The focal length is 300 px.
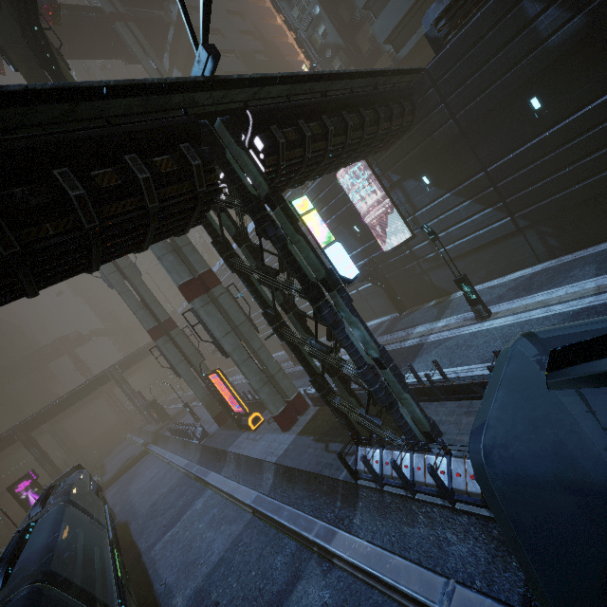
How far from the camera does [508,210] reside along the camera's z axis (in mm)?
16453

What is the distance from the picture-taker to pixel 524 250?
663 inches

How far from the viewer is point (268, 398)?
17.2 metres

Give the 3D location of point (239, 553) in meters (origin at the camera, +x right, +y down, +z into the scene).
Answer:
(-2.68, 10.46, 12.70)

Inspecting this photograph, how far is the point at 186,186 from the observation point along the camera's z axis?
7.40m

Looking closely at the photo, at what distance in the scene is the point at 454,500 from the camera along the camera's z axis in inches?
305

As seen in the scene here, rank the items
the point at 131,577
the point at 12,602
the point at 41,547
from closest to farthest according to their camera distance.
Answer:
the point at 12,602
the point at 41,547
the point at 131,577

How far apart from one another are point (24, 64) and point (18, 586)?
2253 centimetres

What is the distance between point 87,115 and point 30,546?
55.8ft

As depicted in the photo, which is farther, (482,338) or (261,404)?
(261,404)

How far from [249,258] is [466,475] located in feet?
30.2

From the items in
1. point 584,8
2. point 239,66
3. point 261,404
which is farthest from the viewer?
point 239,66

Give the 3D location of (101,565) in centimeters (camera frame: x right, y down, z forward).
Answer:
(-905, 1177, 1362)

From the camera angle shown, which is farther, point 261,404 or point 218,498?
point 261,404

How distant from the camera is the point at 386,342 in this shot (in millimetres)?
20047

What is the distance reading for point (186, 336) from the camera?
26.5 meters

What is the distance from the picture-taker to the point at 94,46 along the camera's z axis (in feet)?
113

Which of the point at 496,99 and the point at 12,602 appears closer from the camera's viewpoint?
the point at 12,602

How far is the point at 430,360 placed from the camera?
14.7 metres

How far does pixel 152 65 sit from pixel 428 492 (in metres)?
43.6

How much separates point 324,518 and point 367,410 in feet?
16.1

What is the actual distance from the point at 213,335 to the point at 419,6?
27081 millimetres

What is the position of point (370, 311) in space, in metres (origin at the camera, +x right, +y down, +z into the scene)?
(5.77, 0.70, 26.20)
